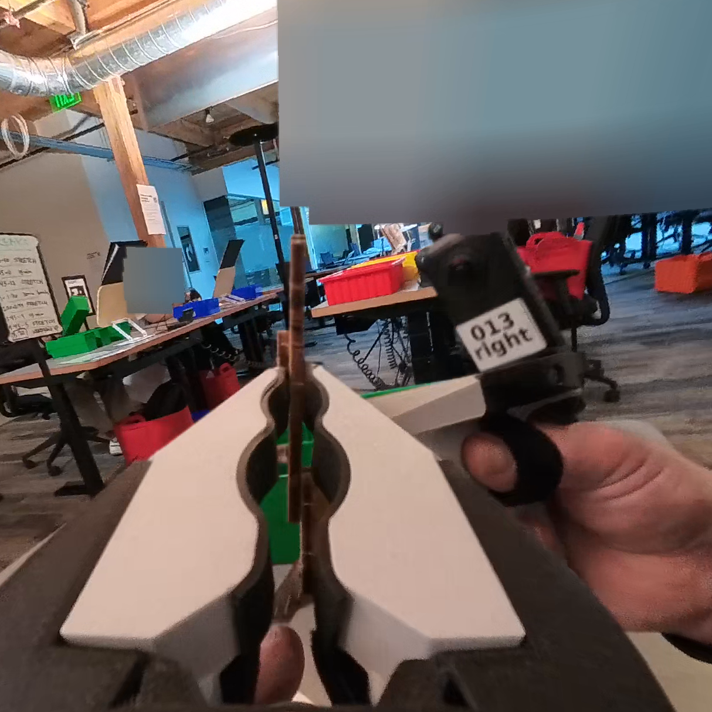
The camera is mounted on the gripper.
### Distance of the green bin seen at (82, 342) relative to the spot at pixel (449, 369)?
Approx. 2.12 m

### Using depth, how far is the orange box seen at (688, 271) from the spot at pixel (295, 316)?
Approx. 5.14 m

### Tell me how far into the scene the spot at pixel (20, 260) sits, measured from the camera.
Approx. 1.45 m

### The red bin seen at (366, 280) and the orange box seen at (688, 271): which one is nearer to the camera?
The red bin

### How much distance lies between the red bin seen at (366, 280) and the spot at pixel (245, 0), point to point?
Approx. 2.88 m

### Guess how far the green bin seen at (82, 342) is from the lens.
Approx. 2.56 m

